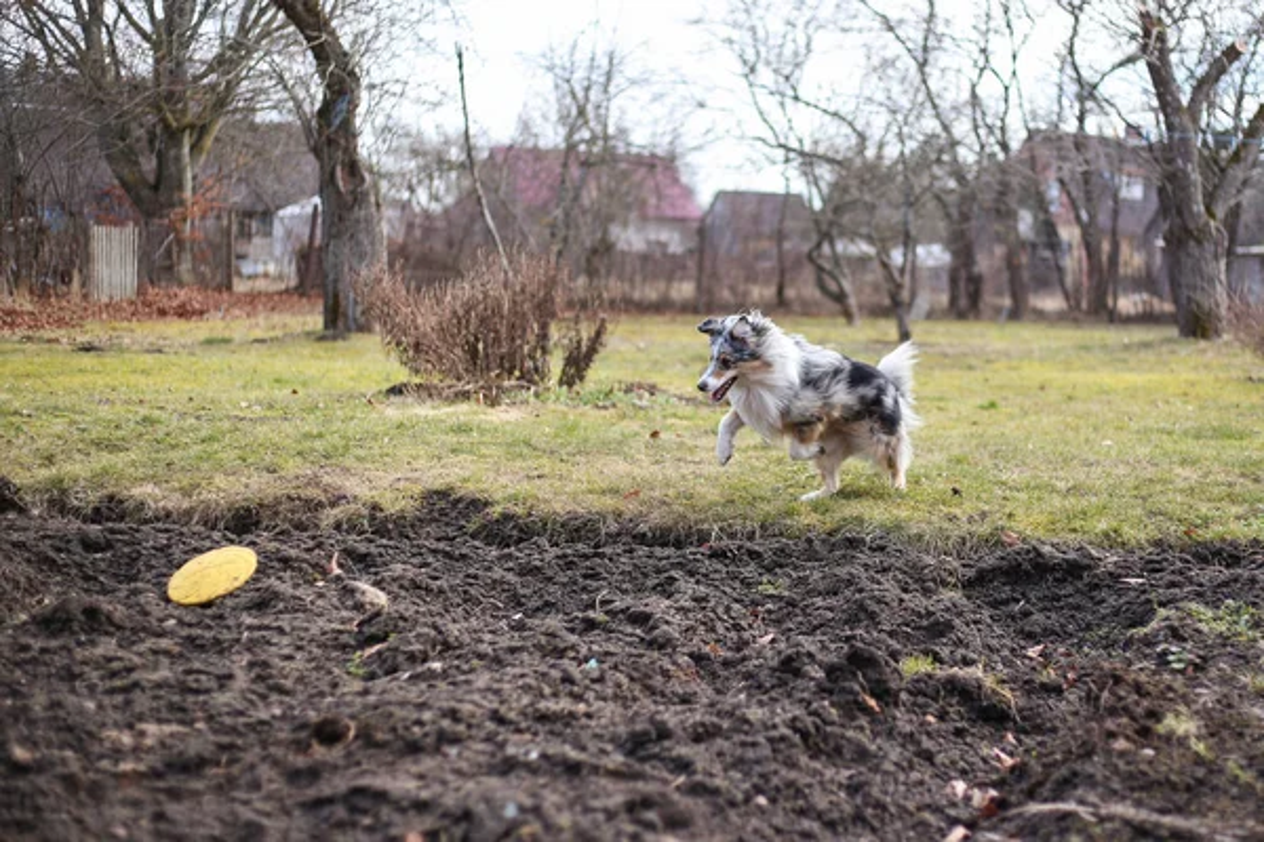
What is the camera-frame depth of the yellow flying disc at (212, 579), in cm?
485.9
